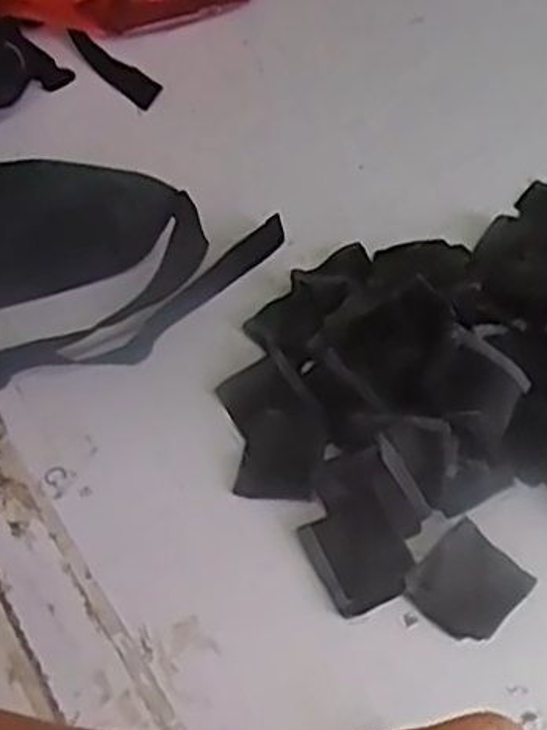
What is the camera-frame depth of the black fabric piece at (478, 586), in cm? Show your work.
Edge pixels: (427, 552), (505, 620)
True size across the line of sight ≈ 5.3 cm
Size in the image = √((505 − 427)² + (620 − 552)²) = 103 px
Focal length ≈ 900 px
Depth = focal length × true size / size in the image = 900 × 5.3 / 103 = 46.3 cm
